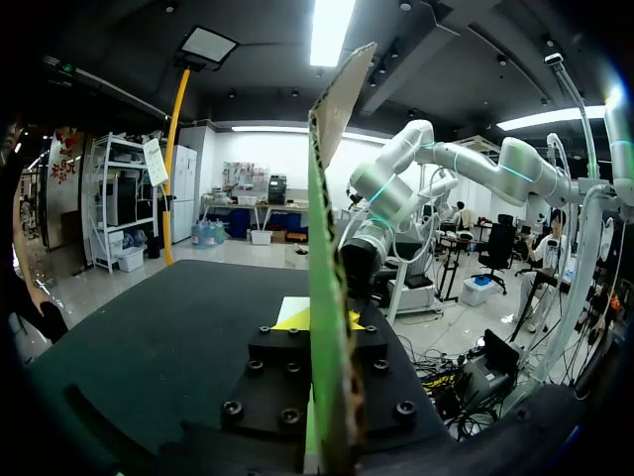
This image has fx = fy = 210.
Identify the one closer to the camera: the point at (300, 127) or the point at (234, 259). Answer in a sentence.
In the depth comparison of the point at (300, 127) and the point at (234, 259), the closer one is the point at (234, 259).
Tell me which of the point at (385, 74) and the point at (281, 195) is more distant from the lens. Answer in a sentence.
Given the point at (385, 74) and the point at (281, 195), the farther one from the lens is the point at (281, 195).
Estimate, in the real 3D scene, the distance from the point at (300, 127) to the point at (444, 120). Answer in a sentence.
Measured point to point, the point at (300, 127) and the point at (444, 120) are 365 centimeters apart.
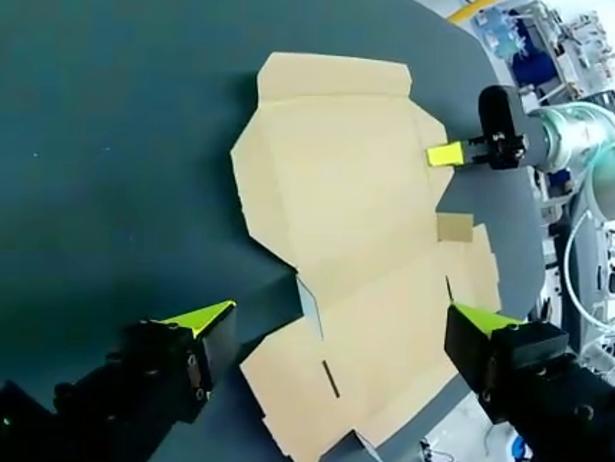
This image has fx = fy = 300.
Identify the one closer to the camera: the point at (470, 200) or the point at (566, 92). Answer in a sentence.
In the depth comparison of the point at (470, 200) and the point at (566, 92), the closer one is the point at (470, 200).
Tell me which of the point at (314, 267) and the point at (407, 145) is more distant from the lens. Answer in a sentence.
Given the point at (314, 267) and the point at (407, 145), the farther one from the lens is the point at (407, 145).
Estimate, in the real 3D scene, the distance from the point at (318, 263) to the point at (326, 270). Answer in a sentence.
Measured point to point, the point at (318, 263) and the point at (326, 270) are 1 centimeter apart.
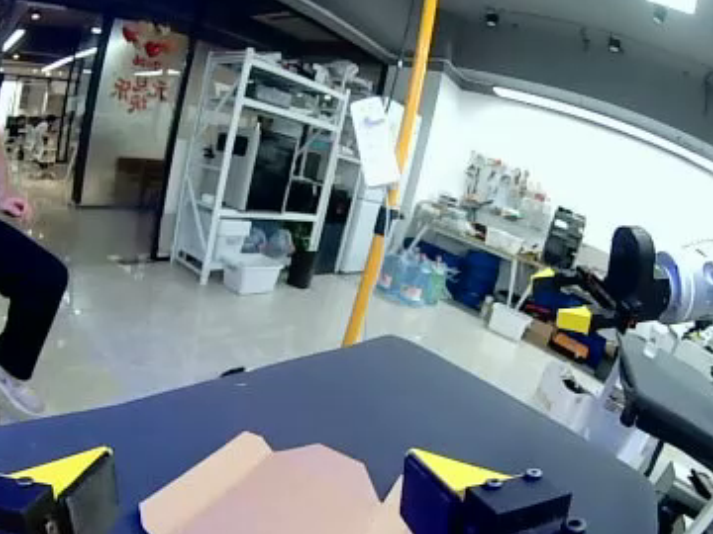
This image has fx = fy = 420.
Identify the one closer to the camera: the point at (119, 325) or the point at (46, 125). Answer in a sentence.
In the depth comparison of the point at (119, 325) and the point at (46, 125), the closer one is the point at (119, 325).
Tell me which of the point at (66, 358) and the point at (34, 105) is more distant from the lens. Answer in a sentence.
Given the point at (66, 358) and the point at (34, 105), the farther one from the lens is the point at (34, 105).
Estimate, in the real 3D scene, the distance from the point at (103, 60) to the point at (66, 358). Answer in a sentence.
Measured point to point, the point at (103, 60) and the point at (66, 358) are 239 centimeters apart.
